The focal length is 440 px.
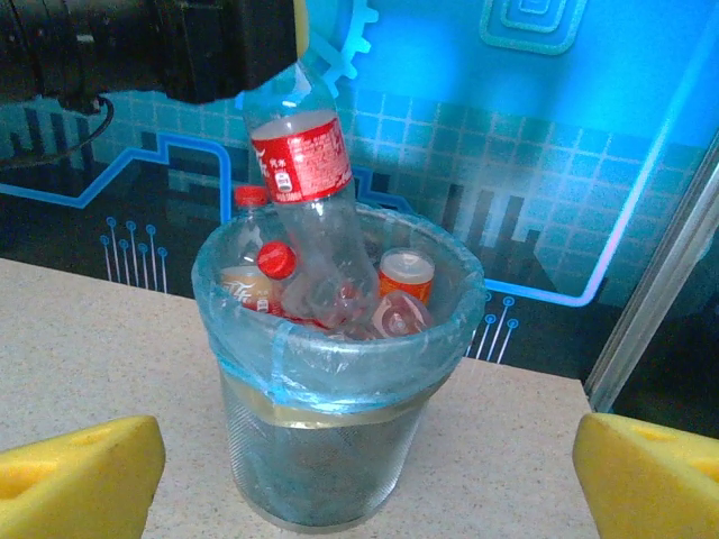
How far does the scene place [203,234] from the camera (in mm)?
737

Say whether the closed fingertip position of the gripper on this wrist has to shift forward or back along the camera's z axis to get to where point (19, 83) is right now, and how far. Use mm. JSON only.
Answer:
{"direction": "forward", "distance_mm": 86}

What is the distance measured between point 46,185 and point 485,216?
0.730 m

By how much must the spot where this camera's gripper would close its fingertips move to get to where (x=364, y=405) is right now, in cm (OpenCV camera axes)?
(0.1, 6.9, 25.1)

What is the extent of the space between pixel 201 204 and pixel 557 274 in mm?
571

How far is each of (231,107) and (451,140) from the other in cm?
31.6

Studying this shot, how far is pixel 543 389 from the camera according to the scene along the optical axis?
0.719m

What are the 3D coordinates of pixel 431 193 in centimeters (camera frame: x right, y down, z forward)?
(10.3, -11.7, 64.2)

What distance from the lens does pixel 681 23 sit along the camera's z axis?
1.627 ft

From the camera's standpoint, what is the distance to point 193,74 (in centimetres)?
20.3

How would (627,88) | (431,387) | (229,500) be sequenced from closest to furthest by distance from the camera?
1. (431,387)
2. (229,500)
3. (627,88)

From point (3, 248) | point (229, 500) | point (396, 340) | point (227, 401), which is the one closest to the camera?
point (396, 340)

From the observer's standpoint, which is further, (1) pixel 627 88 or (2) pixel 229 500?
(1) pixel 627 88

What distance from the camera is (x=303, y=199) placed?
0.298 meters

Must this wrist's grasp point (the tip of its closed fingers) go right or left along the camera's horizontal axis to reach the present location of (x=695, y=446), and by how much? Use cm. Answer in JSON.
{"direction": "right", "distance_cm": 5.5}

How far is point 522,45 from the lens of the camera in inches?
21.02

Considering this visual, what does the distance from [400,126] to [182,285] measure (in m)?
0.478

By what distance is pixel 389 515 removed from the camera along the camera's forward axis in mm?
498

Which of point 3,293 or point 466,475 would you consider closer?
point 466,475

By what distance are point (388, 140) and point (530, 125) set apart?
0.624 feet

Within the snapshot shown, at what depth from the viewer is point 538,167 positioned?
0.599 metres

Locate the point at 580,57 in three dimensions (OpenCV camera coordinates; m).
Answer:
(0.267, -0.263, 0.530)

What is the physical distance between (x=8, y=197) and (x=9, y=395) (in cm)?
39.1

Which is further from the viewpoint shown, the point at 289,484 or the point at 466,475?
the point at 466,475

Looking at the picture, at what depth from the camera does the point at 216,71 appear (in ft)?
0.700

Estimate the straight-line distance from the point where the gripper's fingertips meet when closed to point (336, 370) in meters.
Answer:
0.220

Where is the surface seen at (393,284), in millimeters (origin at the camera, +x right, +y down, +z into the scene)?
(33, 11, 447)
